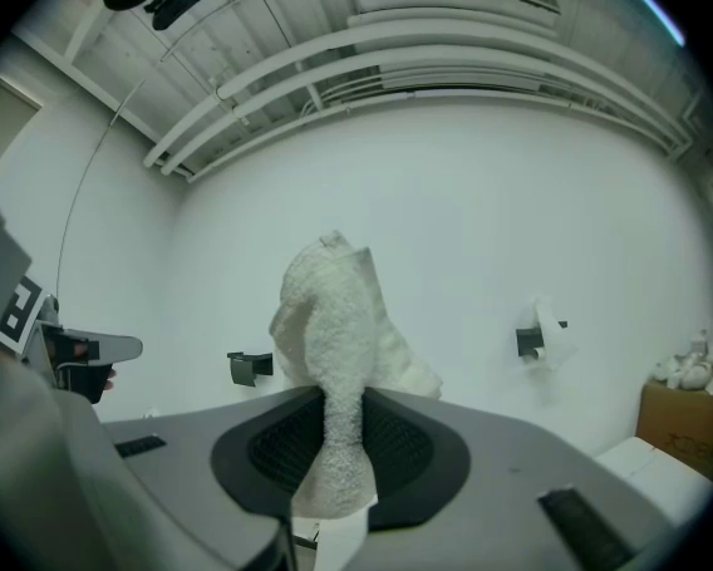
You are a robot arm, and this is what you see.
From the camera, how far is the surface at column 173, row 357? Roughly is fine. 96cm.
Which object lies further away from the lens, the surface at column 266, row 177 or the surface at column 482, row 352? The surface at column 266, row 177.
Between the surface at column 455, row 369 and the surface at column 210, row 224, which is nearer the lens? The surface at column 455, row 369.
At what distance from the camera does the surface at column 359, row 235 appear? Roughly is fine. 86cm.
